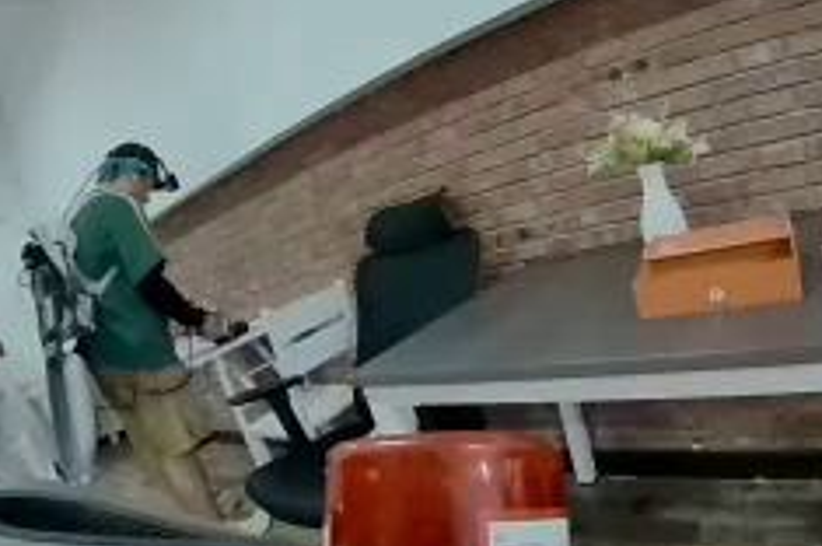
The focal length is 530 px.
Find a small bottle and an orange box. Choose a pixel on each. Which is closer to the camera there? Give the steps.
Small bottle: at (449, 533), depth ~ 8.5 cm
Orange box: at (683, 260), depth ~ 82.3 cm
Compare the depths: 8.5 < 82.3
Closer: small bottle
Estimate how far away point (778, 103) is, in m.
1.060
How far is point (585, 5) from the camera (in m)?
1.196
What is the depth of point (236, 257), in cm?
231.9
